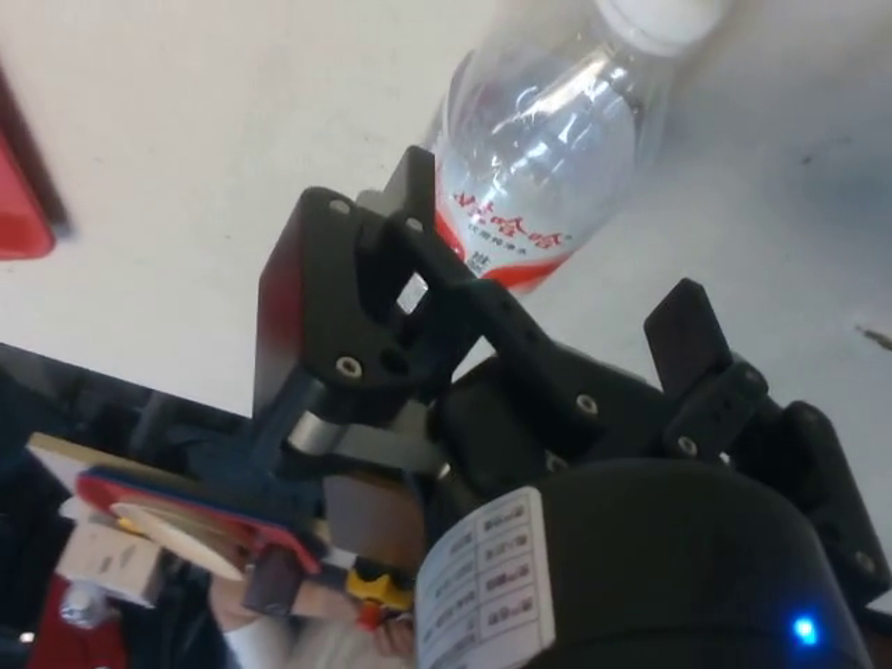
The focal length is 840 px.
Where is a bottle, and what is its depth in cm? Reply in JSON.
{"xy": [544, 133], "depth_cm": 23.5}
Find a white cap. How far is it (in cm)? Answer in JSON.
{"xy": [658, 27], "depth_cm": 20.3}
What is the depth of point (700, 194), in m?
0.316
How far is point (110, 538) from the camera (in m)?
1.427
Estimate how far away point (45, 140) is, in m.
0.408
